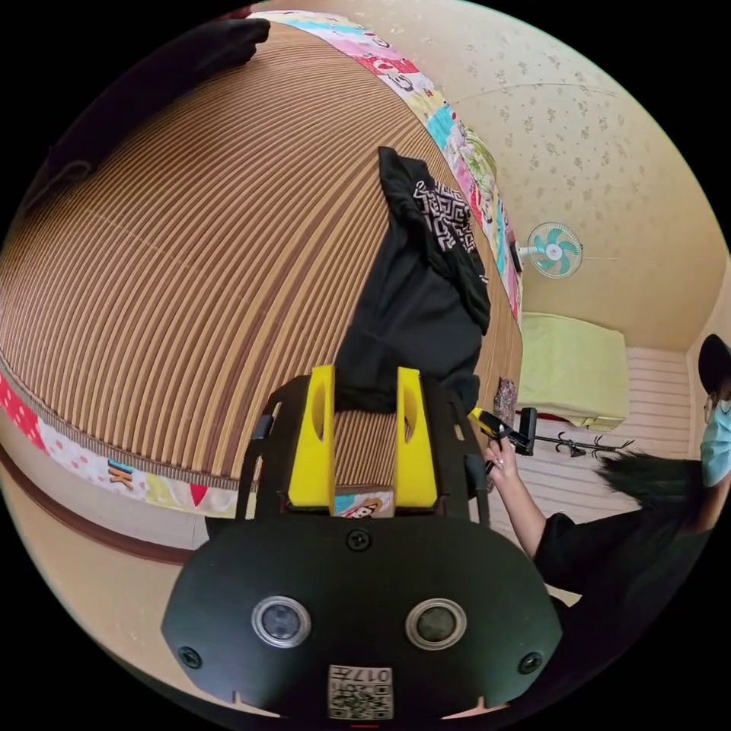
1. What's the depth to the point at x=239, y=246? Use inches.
Its depth is about 5.9 inches.
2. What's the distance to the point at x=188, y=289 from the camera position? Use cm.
Roughly 12.6 centimetres.
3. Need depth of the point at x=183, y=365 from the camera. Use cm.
13.2 centimetres or so.
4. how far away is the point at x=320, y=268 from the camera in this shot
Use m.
Somewhere near 0.211 metres.
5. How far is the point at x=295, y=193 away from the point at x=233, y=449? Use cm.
Roughly 26.3 centimetres in a straight line.
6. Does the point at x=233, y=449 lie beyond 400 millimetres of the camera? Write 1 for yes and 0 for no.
0
